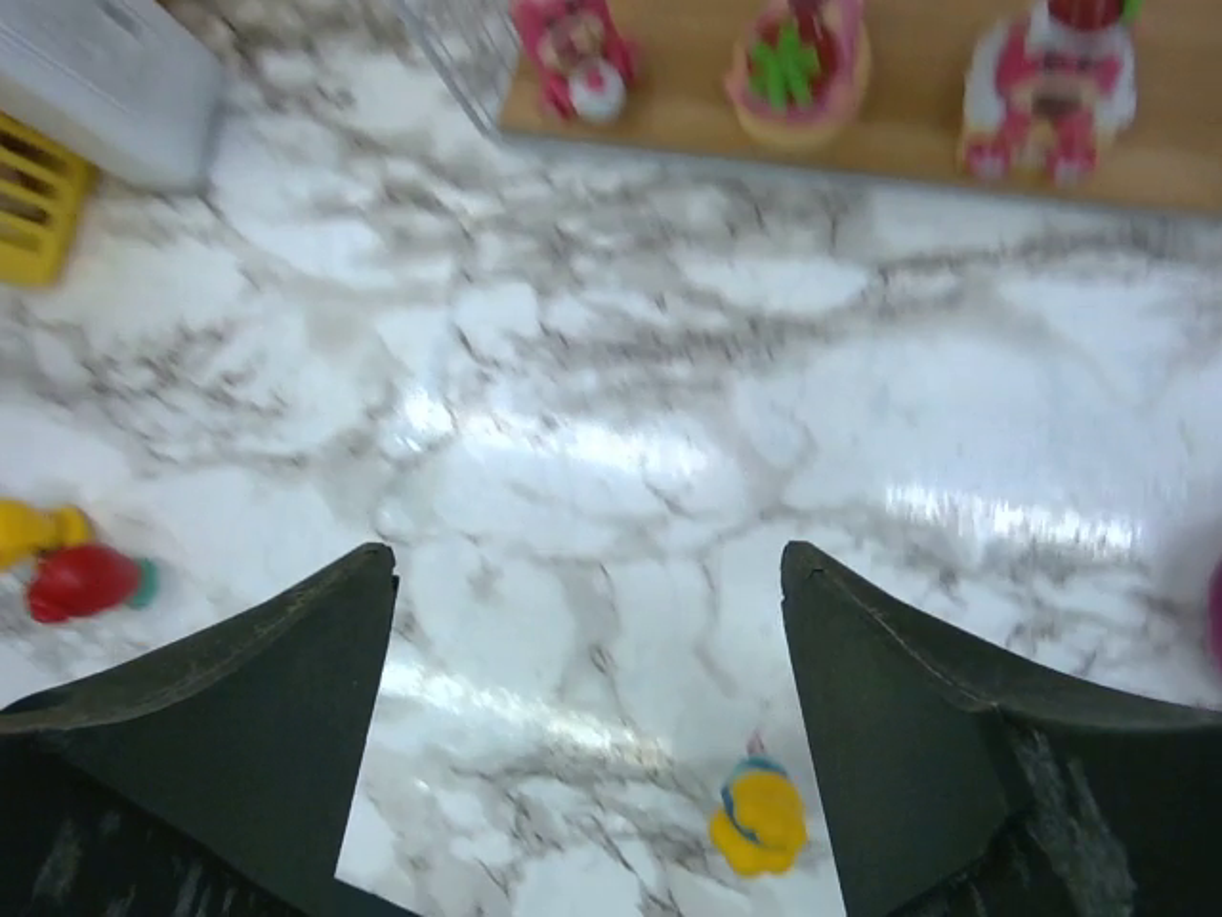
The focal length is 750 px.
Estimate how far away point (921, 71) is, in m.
0.29
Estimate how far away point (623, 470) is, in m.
0.32
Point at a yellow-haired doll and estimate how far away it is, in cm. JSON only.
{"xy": [757, 830], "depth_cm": 23.4}
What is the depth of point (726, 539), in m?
0.30
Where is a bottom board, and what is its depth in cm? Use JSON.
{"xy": [1165, 163], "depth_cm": 26.7}
